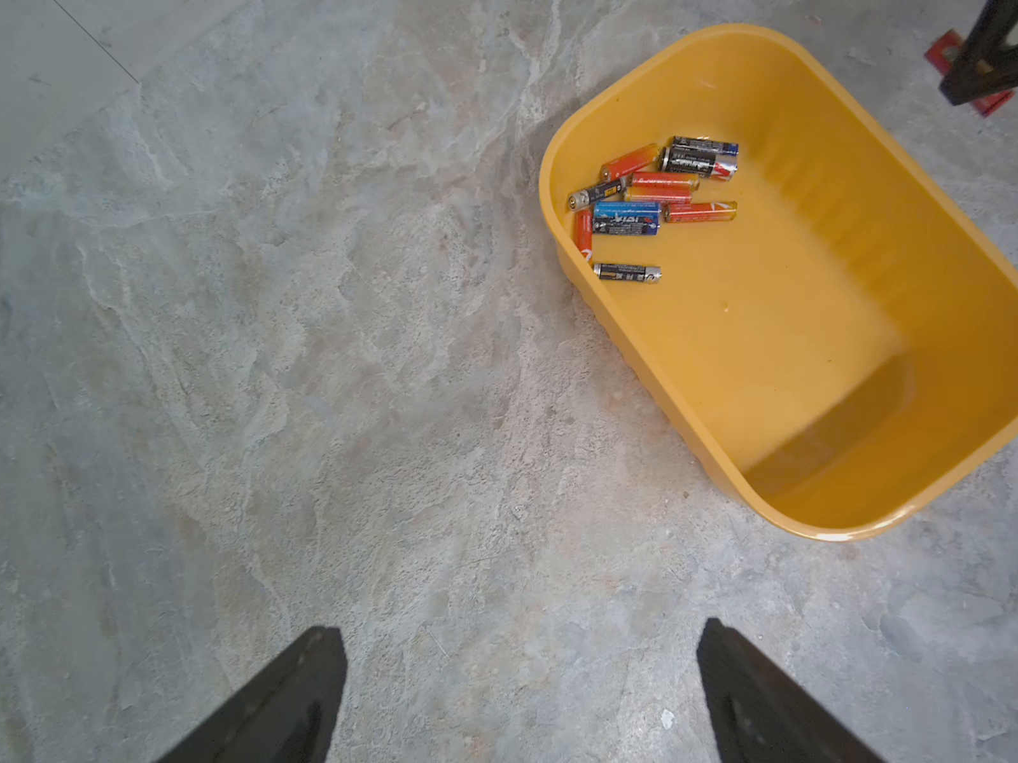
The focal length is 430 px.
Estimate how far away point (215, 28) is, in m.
0.335
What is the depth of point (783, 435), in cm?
25.2
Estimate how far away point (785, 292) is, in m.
0.266
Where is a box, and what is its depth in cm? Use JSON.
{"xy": [822, 316], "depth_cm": 26.1}
